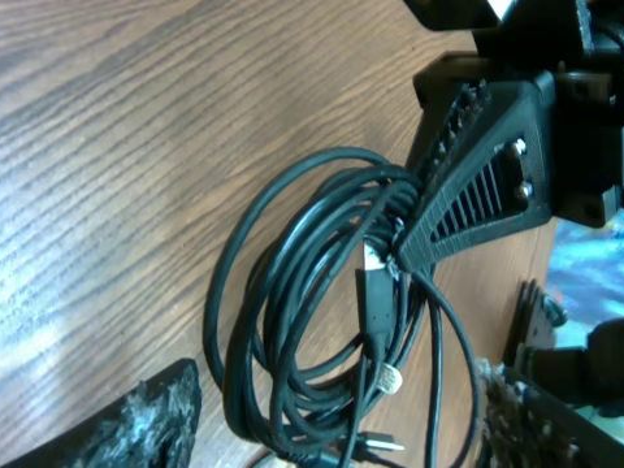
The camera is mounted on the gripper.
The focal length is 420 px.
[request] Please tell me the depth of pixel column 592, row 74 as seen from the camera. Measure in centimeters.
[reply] 15
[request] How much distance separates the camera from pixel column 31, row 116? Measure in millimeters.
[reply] 242
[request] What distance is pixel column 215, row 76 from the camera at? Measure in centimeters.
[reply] 33
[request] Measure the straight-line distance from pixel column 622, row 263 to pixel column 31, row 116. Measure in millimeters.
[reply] 1071
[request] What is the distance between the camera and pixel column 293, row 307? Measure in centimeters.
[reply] 13
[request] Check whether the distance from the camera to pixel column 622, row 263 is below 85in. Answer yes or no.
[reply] yes
